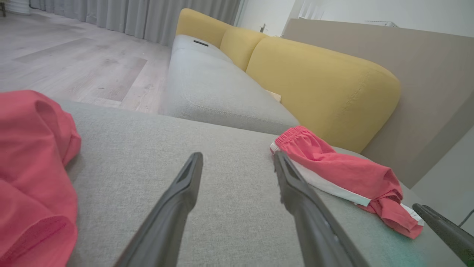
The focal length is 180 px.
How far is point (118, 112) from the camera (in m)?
0.347
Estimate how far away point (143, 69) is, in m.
1.753
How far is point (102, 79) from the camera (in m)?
1.263
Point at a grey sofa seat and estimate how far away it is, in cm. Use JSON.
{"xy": [214, 95], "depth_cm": 66.8}
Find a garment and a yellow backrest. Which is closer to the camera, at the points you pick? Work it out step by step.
Garment: at (361, 181), depth: about 31.2 cm
Yellow backrest: at (338, 90), depth: about 74.0 cm
Comparison: 31.2 < 74.0
Closer: garment
